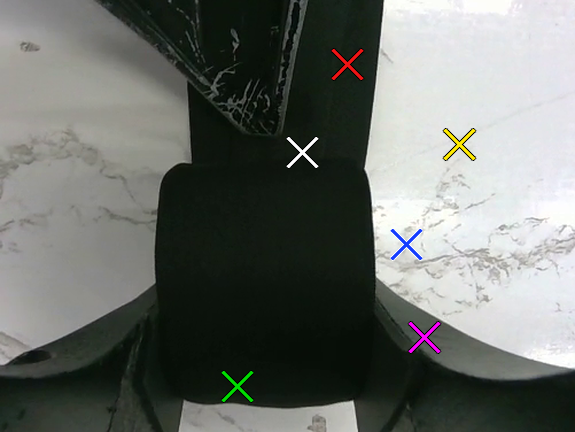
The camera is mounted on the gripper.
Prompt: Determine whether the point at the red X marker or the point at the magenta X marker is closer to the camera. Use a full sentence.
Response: Of the point at the red X marker and the point at the magenta X marker, the one in front from the camera's view is the point at the magenta X marker.

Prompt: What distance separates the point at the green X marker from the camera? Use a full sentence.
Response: The depth of the point at the green X marker is 0.110 metres.

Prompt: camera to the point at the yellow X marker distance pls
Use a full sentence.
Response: The photo places the point at the yellow X marker at a depth of 0.158 metres.

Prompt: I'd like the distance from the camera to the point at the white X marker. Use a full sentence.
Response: The range from the camera to the point at the white X marker is 0.151 metres.

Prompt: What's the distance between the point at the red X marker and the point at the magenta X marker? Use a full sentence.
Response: Measured in 3D, the distance from the point at the red X marker to the point at the magenta X marker is 0.093 metres.

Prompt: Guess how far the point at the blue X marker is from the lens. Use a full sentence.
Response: The camera is separated from the point at the blue X marker by 0.165 metres.

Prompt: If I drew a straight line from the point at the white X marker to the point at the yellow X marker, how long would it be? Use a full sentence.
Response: A string stretched from the point at the white X marker to the point at the yellow X marker would measure 0.055 metres.

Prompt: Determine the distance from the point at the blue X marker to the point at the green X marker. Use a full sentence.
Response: As the crow flies, the point at the blue X marker to the point at the green X marker is 0.085 metres.

